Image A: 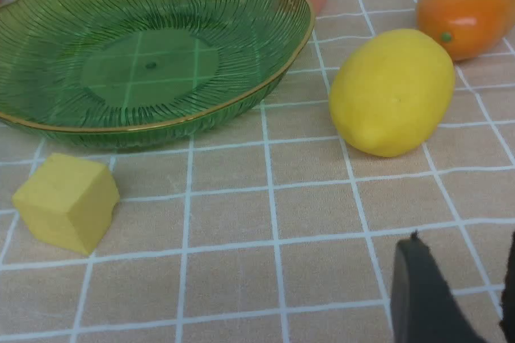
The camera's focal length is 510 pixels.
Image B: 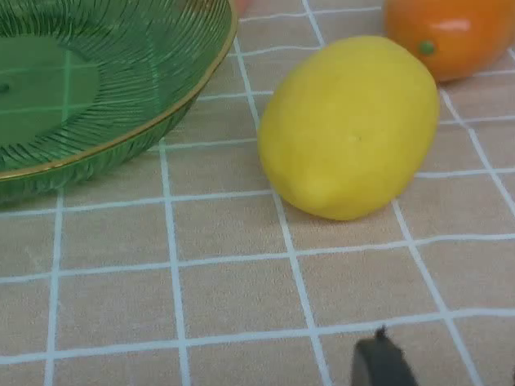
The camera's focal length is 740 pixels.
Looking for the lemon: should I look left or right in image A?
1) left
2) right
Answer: 2
